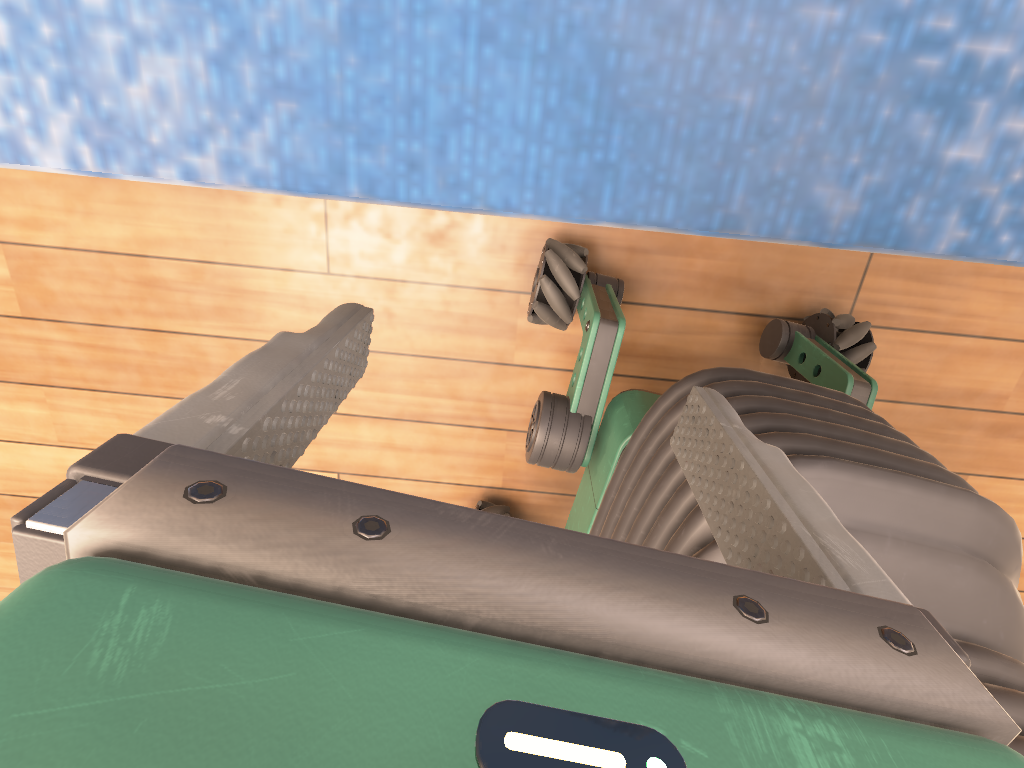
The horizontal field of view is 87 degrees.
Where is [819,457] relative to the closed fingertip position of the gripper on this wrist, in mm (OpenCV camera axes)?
(193, 49, 159)

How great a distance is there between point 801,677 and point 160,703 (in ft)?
0.21

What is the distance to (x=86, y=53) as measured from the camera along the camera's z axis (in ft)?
0.26

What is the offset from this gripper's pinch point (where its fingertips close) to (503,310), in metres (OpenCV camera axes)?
(-0.019, -0.113, 0.648)

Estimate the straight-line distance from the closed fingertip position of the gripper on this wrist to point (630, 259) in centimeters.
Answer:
65.9

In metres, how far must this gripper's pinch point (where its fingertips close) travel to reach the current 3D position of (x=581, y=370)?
0.43

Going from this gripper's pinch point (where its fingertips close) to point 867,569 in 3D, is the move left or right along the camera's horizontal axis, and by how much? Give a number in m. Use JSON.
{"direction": "right", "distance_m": 0.064}

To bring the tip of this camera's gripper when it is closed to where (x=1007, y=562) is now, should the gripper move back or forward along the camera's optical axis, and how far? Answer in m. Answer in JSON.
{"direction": "forward", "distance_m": 0.170}

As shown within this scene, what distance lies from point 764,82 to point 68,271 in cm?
105.8

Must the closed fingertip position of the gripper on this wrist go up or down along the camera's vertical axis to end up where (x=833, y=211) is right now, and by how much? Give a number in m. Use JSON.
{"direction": "up", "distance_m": 0.025}

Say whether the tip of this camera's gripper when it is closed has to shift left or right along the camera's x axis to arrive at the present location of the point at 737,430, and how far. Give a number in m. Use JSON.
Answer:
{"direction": "right", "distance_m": 0.059}

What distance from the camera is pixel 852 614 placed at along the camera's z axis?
0.244 ft

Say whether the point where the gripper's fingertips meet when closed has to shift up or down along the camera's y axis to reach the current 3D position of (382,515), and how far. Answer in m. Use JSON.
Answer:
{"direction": "down", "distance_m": 0.019}

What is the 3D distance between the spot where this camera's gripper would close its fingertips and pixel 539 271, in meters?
0.57

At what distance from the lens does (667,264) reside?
0.80 metres

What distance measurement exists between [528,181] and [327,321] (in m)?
0.09

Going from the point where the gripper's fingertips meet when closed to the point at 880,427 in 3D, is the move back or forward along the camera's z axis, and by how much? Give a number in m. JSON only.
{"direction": "forward", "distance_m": 0.244}

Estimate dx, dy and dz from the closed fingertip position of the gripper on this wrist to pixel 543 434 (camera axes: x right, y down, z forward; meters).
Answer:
(0.030, 0.059, 0.414)

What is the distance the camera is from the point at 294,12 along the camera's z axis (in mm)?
75

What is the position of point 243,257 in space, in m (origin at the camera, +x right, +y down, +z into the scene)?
(-0.409, -0.193, 0.814)
